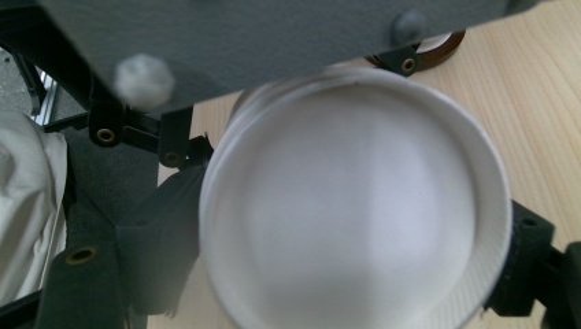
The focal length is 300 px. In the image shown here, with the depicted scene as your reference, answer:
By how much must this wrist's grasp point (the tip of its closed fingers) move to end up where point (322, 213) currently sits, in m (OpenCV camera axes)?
(-0.001, 0.005, -0.041)

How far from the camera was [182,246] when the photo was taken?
0.249 feet

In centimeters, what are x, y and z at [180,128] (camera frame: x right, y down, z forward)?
(-4.0, -1.3, 10.8)

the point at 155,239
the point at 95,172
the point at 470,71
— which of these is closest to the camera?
the point at 155,239

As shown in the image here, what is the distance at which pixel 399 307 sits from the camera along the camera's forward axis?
7.5 cm

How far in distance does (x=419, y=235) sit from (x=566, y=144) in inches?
9.96

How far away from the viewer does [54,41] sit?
0.383 m

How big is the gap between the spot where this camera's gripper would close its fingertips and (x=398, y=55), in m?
0.062

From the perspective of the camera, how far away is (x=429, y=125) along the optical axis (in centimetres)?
6.7

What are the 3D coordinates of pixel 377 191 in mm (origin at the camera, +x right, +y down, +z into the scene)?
(21, 7, 71)

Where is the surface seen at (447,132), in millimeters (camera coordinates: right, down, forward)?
(36, -7, 67)

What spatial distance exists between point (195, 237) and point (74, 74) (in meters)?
0.490

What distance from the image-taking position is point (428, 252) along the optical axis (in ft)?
0.242

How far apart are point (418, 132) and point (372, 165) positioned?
13 millimetres

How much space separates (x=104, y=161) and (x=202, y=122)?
0.152 m

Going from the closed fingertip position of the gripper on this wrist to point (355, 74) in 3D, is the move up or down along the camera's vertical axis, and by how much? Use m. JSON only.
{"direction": "up", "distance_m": 0.024}

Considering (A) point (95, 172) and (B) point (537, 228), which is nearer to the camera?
(B) point (537, 228)

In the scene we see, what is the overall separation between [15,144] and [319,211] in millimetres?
389

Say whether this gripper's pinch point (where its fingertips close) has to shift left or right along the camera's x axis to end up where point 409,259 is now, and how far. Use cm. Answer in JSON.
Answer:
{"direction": "right", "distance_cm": 2.1}

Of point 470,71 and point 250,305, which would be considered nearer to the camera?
point 250,305

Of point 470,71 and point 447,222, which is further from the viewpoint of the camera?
point 470,71

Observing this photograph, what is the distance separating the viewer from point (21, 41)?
14.47 inches

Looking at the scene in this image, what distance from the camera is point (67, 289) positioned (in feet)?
0.172

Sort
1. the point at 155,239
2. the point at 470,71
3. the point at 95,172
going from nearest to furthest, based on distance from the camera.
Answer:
the point at 155,239
the point at 470,71
the point at 95,172

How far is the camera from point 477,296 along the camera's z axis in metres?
0.070

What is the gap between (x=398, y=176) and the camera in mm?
71
